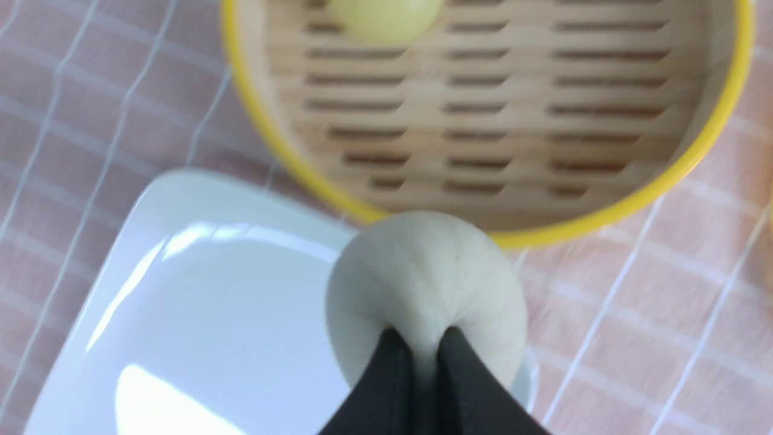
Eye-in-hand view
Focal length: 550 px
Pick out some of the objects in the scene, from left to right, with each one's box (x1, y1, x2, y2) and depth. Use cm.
1. white plate: [26, 170, 354, 435]; 31.0 cm
2. yellow slatted basket: [222, 0, 754, 247]; 26.0 cm

